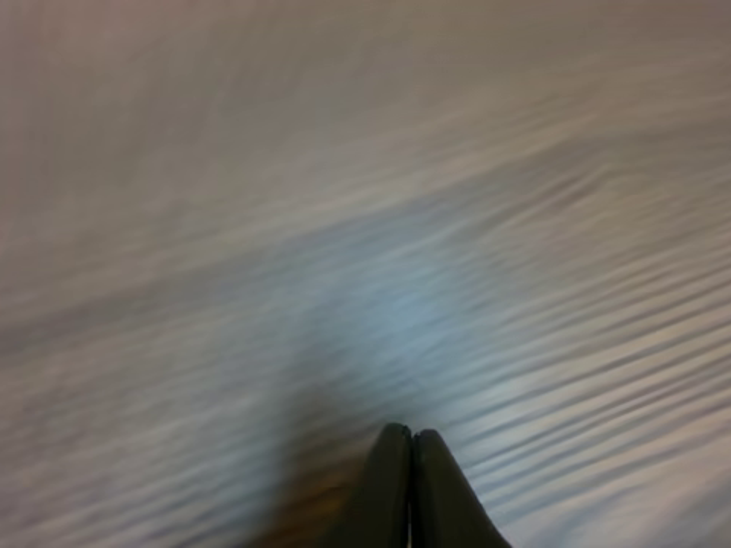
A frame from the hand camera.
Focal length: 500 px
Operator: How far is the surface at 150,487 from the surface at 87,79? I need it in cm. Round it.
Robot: Approximately 13 cm.
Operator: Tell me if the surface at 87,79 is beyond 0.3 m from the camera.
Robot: Nope.
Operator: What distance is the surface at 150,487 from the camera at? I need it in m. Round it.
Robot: Close to 0.13 m.
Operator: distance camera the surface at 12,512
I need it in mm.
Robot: That's 131 mm.
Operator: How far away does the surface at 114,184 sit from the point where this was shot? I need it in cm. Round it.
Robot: The surface at 114,184 sits about 16 cm away.
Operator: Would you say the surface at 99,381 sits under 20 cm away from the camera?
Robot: Yep.
